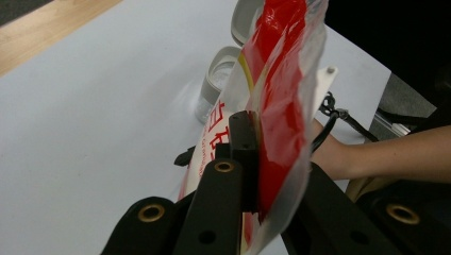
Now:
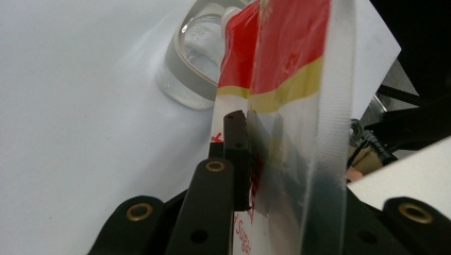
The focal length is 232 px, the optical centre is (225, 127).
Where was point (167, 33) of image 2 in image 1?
[199, 83]
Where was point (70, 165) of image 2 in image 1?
[140, 175]
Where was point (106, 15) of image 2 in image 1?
[160, 78]
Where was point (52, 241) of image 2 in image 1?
hidden
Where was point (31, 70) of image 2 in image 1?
[117, 115]
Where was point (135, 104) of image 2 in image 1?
[182, 132]
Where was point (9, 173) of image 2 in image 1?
[103, 182]
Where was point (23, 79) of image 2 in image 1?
[113, 121]
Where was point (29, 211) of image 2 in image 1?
[115, 209]
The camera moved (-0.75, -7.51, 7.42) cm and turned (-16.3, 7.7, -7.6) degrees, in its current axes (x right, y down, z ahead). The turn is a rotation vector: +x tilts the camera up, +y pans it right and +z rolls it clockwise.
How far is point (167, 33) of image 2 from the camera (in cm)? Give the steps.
Match in image 1: (199, 83)
Lens distortion: small
Without the rotation = (199, 83) rotated by (16.3, -7.7, 7.6) degrees = (174, 1)
Disparity in y = 1 - 33 = -32 px
Pixels from centre = 1 - 127 = -126 px
Depth = (focal length * move down - pixels from centre * move ahead) / disparity = (232 * (-7.51) - (-126) * 7.42) / (-32) = (-1742.32 - (-934.92)) / (-32) = -807.4 / (-32) = 25.2 cm
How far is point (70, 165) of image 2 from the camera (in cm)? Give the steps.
Match in image 1: (140, 175)
Lens distortion: small
Without the rotation = (140, 175) rotated by (16.3, -7.7, 7.6) degrees = (102, 95)
Disparity in y = 95 - 165 = -70 px
Pixels from centre = 95 - 127 = -32 px
Depth = (focal length * move down - pixels from centre * move ahead) / disparity = (232 * (-7.51) - (-32) * 7.42) / (-70) = (-1742.32 - (-237.44)) / (-70) = -1504.88 / (-70) = 21.5 cm
